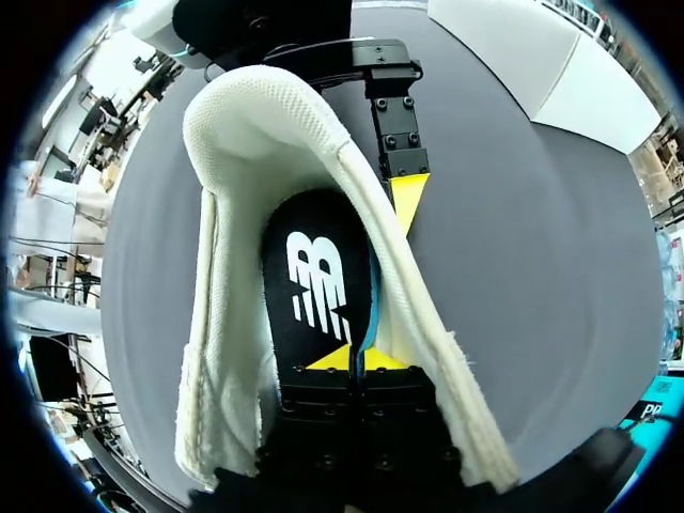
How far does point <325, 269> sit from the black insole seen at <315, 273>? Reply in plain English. Somewhere around 0.5 cm.
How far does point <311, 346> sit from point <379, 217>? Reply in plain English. Somewhere around 7.1 cm.
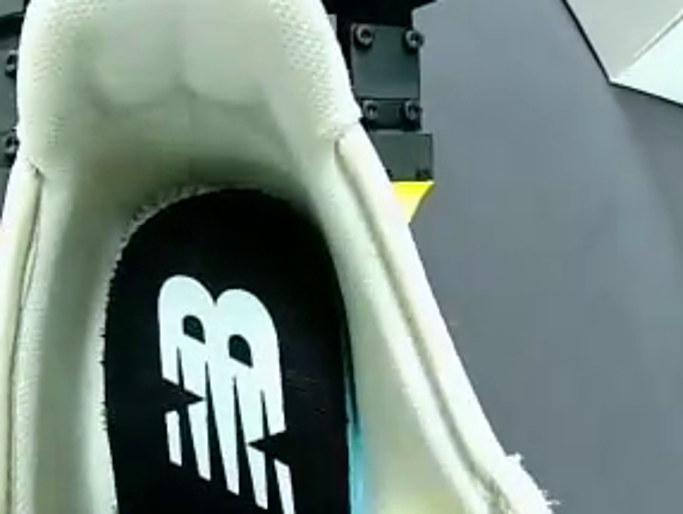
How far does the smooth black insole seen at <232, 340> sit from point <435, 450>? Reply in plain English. Somewhere around 5.1 cm.
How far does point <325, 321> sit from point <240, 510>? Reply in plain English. Somewhere around 4.8 cm.
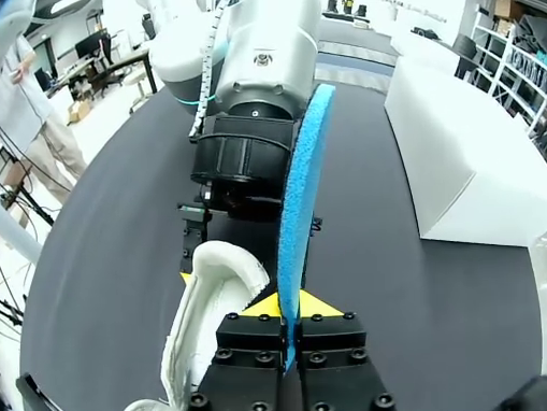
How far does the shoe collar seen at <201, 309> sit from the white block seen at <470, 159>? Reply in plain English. Somewhere around 29.9 cm.
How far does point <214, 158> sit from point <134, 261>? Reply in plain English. Somewhere around 23.0 cm.
